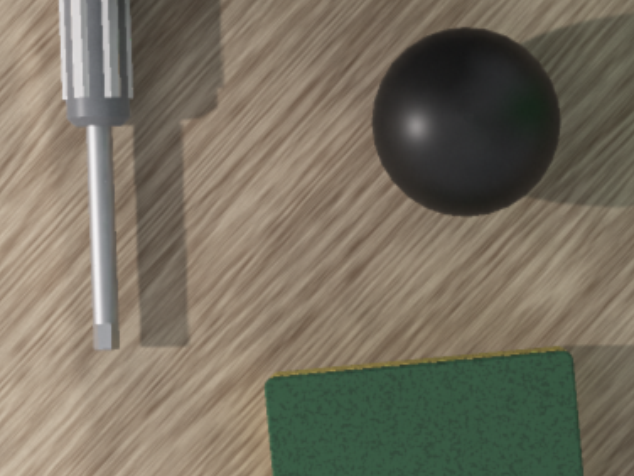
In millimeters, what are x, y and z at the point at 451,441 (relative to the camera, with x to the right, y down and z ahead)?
(49, 74, 726)

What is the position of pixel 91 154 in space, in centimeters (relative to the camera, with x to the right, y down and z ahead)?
(-8.3, -3.1, 74.7)

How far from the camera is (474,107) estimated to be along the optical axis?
2.262 feet

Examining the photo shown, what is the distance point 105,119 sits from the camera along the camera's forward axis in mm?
741

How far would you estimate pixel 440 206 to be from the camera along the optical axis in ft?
2.336

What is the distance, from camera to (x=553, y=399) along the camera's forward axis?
2.375 ft

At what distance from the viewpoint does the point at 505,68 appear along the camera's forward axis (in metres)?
0.697

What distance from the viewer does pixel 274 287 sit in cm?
76.1

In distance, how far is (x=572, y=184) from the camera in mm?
756

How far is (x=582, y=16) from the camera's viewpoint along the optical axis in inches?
29.74

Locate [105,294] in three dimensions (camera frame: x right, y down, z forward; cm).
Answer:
(-7.8, 2.1, 74.7)

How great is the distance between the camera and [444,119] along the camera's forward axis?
2.266ft
